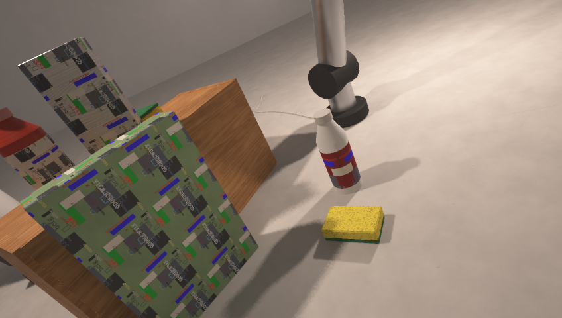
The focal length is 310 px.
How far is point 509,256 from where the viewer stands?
14.25 inches

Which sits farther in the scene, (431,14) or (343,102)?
(431,14)

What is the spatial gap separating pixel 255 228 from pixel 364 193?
0.215 metres

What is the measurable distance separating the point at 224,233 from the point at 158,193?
5.17 inches

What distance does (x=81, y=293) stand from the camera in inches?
16.05

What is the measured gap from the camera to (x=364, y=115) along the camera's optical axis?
2.532ft

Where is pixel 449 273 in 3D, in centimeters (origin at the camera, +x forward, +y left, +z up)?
(37.3, -20.4, -13.9)

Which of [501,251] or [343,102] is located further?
[343,102]

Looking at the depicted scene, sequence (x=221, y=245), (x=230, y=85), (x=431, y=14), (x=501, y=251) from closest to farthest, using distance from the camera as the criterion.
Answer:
(x=501, y=251) < (x=221, y=245) < (x=230, y=85) < (x=431, y=14)

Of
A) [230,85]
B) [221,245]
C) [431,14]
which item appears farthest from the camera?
[431,14]

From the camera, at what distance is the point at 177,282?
1.436ft

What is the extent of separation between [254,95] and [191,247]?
0.994 metres

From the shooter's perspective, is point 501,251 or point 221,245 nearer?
point 501,251

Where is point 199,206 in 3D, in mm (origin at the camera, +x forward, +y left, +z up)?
(452, 120, -70)

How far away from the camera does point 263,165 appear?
72.2cm

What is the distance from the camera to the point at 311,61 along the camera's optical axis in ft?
4.720

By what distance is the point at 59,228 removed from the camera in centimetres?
33.4

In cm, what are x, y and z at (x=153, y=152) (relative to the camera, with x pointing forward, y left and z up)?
(39.9, 16.5, 0.8)

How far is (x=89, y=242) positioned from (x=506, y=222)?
0.514 metres

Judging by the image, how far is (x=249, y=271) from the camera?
1.653ft

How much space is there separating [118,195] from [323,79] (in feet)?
1.708

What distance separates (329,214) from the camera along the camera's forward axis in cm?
50.5

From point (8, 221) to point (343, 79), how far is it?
677 mm
